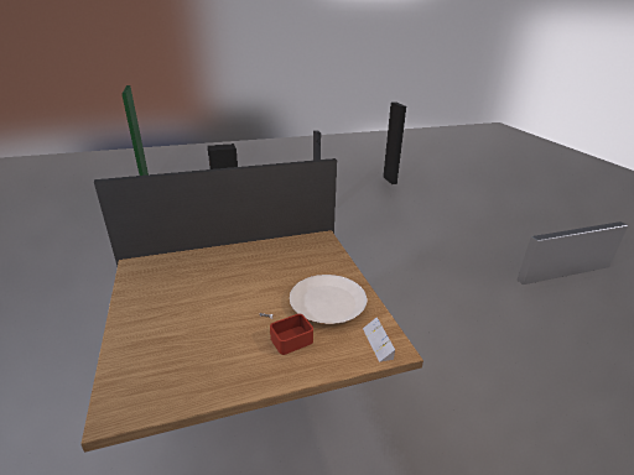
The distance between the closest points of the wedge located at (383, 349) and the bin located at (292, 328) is 5.6 in.
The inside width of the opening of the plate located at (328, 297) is 8.7 in.
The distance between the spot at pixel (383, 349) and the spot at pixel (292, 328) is 9.6 in.
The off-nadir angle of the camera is 60 deg.
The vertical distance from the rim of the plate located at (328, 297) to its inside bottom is 0.8 in.
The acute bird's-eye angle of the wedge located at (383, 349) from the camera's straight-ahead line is 14 deg.
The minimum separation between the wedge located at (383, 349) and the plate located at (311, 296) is 1.4 in.
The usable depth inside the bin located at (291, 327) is 1.6 in.
